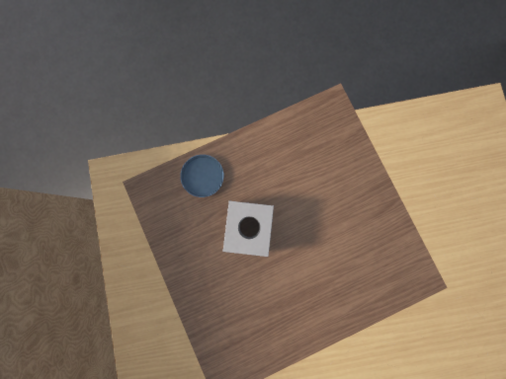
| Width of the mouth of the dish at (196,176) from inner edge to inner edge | 7.3 centimeters |
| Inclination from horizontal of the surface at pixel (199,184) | 0° |
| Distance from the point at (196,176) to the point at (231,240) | 14.2 centimeters |
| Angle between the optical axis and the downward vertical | 6° |
